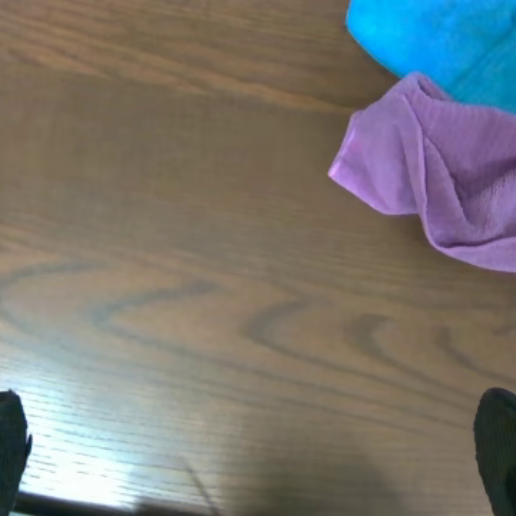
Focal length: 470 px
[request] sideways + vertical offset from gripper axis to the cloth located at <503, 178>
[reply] right 22.4 cm, down 3.4 cm
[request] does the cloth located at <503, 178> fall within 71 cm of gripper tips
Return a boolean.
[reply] true
